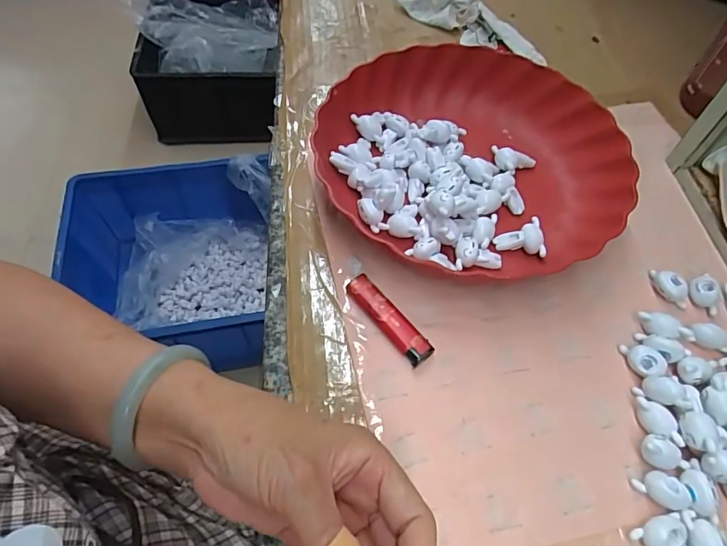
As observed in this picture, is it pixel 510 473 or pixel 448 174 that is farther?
pixel 448 174

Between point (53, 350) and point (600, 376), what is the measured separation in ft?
1.114

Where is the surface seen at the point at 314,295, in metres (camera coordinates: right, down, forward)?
(-0.036, 0.016, 0.340)

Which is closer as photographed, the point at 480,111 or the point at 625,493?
the point at 625,493

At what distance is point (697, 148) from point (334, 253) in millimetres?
329

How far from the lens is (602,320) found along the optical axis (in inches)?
13.68

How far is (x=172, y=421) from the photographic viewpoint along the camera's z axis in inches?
9.05

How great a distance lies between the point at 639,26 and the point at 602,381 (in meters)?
0.490

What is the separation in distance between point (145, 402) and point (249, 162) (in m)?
0.919

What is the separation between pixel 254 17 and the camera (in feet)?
5.116

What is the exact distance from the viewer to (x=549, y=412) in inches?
12.05

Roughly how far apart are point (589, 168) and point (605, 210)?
0.060m

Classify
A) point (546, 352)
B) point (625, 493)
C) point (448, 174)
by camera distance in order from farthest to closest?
point (448, 174) → point (546, 352) → point (625, 493)

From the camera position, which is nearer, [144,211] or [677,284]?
[677,284]

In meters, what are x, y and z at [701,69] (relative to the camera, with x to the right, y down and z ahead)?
(0.336, -0.202, 0.466)

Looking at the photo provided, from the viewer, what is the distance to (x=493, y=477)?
0.280m

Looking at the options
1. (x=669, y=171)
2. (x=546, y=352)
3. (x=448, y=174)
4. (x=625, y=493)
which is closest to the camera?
(x=625, y=493)

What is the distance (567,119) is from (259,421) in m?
0.376

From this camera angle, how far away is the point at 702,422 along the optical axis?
0.920ft

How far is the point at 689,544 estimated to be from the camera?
0.854ft

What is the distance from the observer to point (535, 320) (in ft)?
1.125

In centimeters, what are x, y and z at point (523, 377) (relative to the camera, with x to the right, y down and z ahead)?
(10.9, 7.1, 31.8)

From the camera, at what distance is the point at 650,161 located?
0.453 metres
